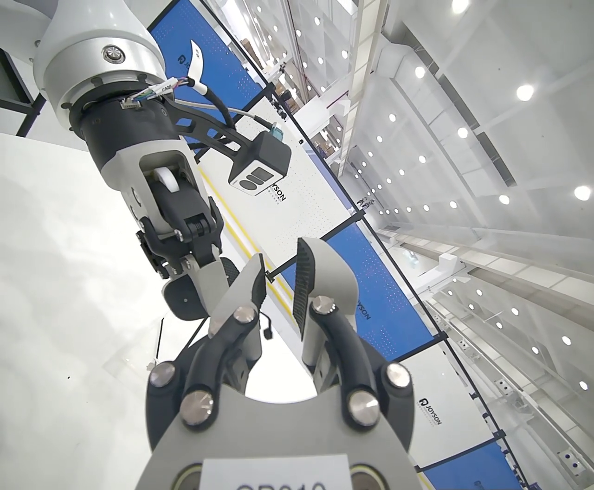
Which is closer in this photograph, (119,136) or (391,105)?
(119,136)

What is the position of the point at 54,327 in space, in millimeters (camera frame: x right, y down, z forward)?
(-258, 96, 234)

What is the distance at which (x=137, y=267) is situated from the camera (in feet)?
1.236

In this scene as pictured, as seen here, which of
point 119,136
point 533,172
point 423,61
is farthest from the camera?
point 423,61

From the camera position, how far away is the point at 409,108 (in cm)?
389.5

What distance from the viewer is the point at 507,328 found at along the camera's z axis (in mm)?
4087

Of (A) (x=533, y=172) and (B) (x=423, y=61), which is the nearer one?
(A) (x=533, y=172)

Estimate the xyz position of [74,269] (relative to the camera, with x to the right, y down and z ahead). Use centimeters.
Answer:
(-28.3, 4.0, 28.9)

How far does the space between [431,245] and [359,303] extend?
4.185 m

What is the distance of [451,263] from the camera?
4266mm

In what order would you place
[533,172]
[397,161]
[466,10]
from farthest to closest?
[397,161] → [533,172] → [466,10]

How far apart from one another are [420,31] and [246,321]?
14.705 ft

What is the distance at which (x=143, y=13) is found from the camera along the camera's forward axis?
1.497m

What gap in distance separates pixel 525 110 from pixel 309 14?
3.768 meters

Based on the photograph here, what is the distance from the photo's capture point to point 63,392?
0.209 metres

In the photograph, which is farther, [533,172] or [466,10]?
[533,172]

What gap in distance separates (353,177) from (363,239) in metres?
4.468

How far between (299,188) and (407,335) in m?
1.336

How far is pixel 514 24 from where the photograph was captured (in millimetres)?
2047

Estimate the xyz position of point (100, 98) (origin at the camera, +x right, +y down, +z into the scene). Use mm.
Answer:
(-141, -104, 161)

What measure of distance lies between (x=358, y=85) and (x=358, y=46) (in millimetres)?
818

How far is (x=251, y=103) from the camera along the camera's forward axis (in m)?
1.516

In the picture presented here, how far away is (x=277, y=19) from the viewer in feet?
14.606
